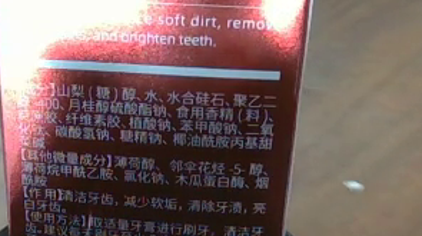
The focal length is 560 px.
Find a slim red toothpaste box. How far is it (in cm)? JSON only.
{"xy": [156, 151], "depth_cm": 10.5}
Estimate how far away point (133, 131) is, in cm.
10.4
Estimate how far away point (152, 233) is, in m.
0.11
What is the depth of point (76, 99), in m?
0.10
